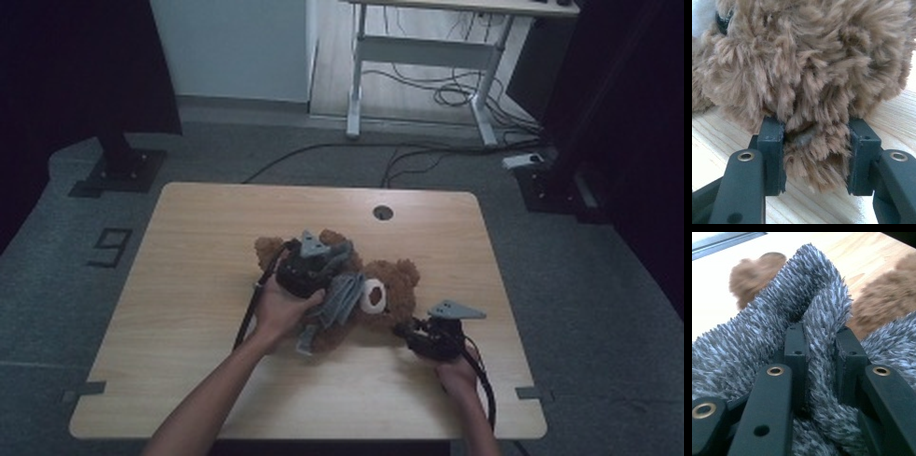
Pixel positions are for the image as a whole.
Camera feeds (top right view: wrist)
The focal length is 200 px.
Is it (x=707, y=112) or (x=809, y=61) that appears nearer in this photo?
(x=809, y=61)

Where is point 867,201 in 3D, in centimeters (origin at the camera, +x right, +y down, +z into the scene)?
(3.3, 4.7, 10.7)

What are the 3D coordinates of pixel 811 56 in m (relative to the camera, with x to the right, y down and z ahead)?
(0.003, -0.019, 0.071)

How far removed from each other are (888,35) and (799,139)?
0.167 feet

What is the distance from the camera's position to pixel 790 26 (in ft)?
0.224

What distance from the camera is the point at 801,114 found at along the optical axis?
7.9cm

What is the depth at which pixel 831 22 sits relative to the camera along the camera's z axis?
68mm

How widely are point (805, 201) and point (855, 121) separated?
0.057 metres

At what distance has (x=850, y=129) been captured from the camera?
8.0 cm

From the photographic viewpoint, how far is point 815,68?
0.072 m

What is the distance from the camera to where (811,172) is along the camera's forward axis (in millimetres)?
84

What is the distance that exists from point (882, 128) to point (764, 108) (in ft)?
0.281

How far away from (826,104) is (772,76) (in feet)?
0.075

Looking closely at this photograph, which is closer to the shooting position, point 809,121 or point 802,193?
point 809,121

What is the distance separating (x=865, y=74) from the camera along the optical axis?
3.05 inches

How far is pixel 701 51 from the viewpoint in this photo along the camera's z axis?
0.260 ft

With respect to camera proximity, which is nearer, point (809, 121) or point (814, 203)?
point (809, 121)
